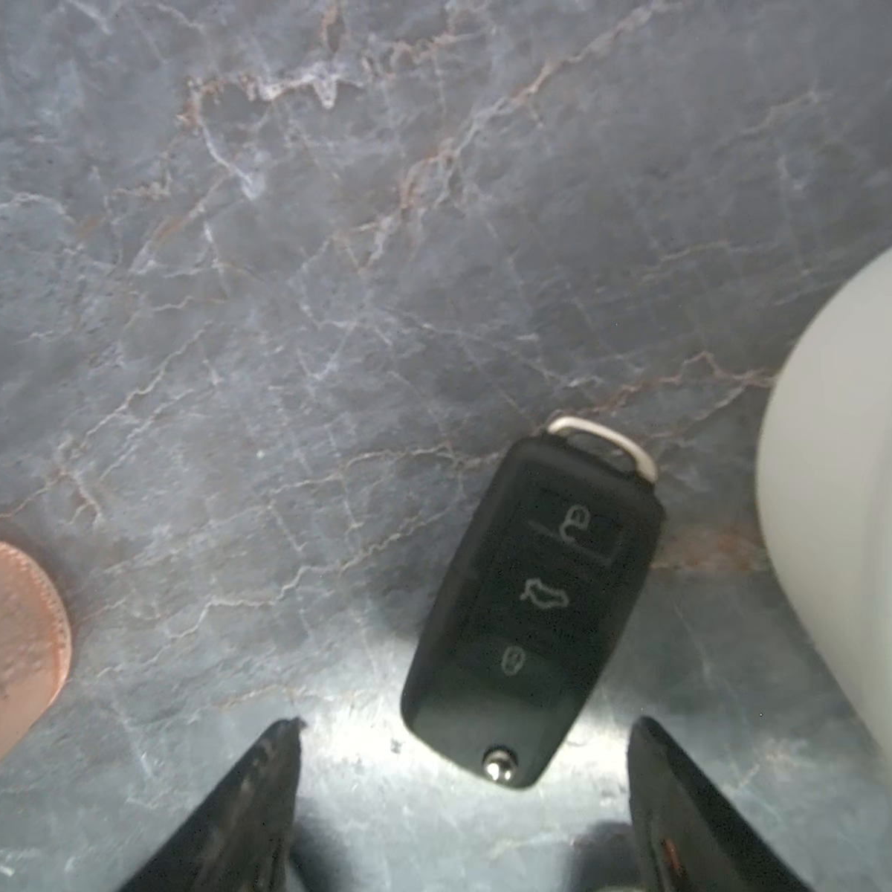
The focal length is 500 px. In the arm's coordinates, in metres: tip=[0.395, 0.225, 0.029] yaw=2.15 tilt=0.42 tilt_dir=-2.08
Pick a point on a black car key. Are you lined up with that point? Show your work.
Black car key: pixel (547, 571)
Going straight down, the gripper lands at: (472, 720)
Offset right in the picture ≈ 0.014 m
Offset up in the picture ≈ 0.029 m
Picture right, in the arm's axes = (cos(yaw), sin(yaw)) = (cos(2.15), sin(2.15)) = (-0.547, 0.837)
Picture up, in the arm's axes = (-sin(yaw), cos(yaw)) = (-0.837, -0.547)
Move = offset right · picture right + offset up · picture up = 0.014 · (-0.547, 0.837) + 0.029 · (-0.837, -0.547) = (-0.032, -0.004) m
Goal = tip + move = (0.395, 0.225) + (-0.032, -0.004) = (0.363, 0.221) m
Length of the move = √((-0.032)² + (-0.004)²) = 0.032 m
Lined up (within 0.02 m)? 0.032 ≥ 0.02, so no
